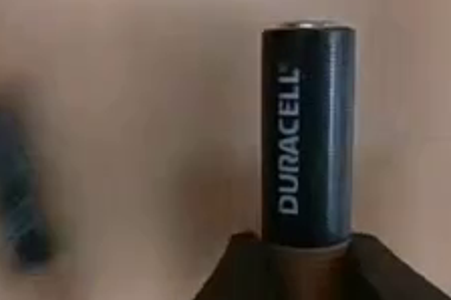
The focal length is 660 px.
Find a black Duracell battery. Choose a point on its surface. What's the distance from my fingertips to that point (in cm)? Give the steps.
Where the fingertips would meet: pixel (301, 268), depth ≈ 10.9 cm
Black Duracell battery: pixel (307, 152), depth ≈ 9.5 cm
Forward = object depth - fingertip depth = 9.5 - 10.9 = -1.4 cm
Right of the fingertips ≈ -0.1 cm
Down from the fingertips ≈ -1.9 cm
Total distance = sqrt(forward^2 + right^2 + down^2) = sqrt((-1.4)^2 + (-0.1)^2 + (-1.9)^2) = 2.4 cm
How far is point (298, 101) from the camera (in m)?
0.09
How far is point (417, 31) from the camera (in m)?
0.12
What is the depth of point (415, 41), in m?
0.12
